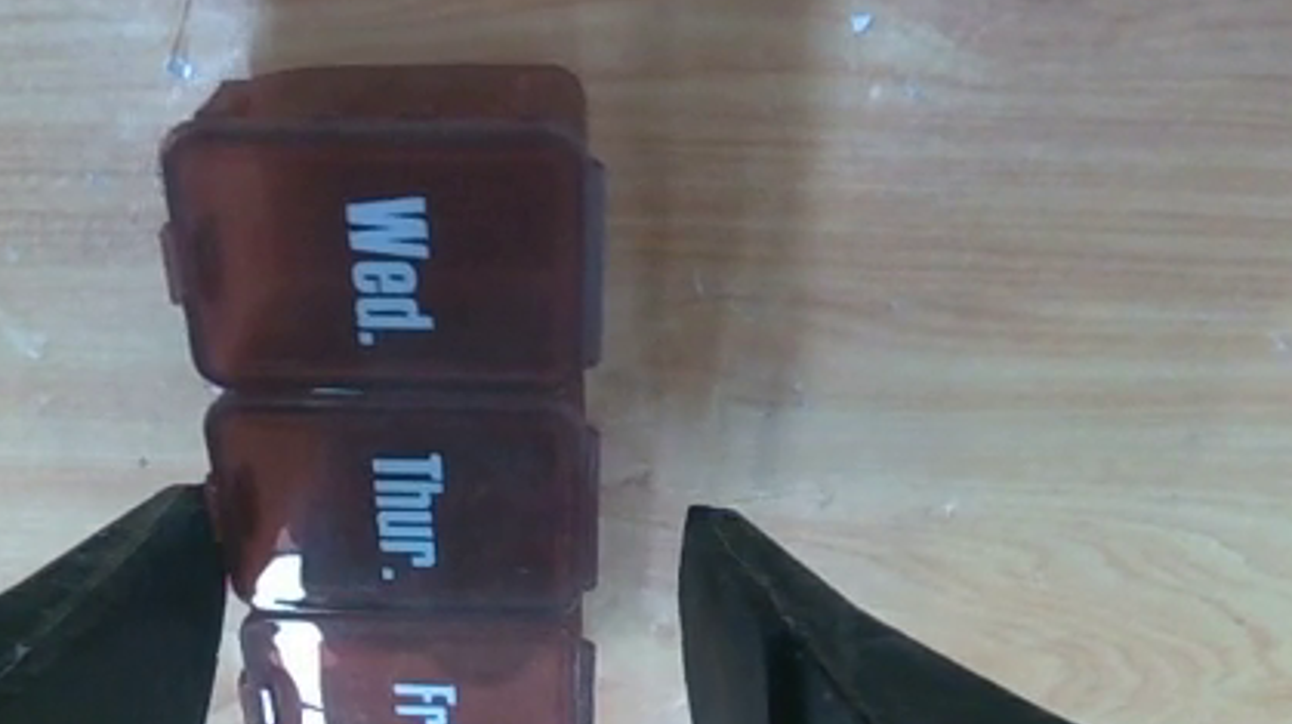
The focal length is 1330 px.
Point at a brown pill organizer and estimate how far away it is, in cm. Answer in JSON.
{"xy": [380, 244], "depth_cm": 11.6}
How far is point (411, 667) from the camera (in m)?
0.14
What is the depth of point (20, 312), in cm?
15.4
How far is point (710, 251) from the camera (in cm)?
14.4
